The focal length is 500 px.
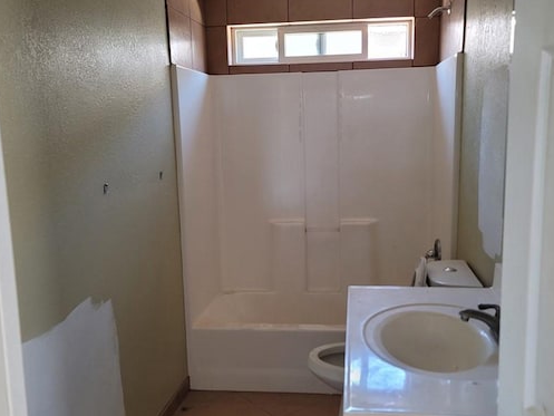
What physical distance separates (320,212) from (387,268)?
58 cm

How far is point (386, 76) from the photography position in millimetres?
3162

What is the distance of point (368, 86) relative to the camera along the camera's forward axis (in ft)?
10.5

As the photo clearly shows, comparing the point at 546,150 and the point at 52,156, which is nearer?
the point at 546,150

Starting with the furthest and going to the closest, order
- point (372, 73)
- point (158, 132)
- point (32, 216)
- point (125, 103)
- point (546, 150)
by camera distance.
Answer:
point (372, 73) > point (158, 132) > point (125, 103) > point (32, 216) > point (546, 150)

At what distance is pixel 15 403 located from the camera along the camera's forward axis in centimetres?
86

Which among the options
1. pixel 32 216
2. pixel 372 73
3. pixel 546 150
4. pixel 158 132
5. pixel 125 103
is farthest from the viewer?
pixel 372 73

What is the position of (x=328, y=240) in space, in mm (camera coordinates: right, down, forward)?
(344, 216, 3383)

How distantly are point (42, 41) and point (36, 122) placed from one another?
250 millimetres

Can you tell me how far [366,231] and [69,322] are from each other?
210cm

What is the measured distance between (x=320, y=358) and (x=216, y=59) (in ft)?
6.52

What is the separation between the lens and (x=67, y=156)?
65.5 inches

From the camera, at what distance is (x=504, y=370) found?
90 cm

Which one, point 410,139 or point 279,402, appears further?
point 410,139

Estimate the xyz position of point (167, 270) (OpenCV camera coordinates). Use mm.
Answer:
(-558, 319, 2586)

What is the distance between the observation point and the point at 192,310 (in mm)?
2843

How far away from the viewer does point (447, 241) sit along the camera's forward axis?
2703 mm

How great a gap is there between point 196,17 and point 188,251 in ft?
4.63

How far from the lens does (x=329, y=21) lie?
3153mm

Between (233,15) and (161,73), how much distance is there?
3.01 ft

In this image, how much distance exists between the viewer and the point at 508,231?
0.86m

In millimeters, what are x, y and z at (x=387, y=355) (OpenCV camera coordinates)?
(299, 399, 1368)

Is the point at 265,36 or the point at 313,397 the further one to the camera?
the point at 265,36
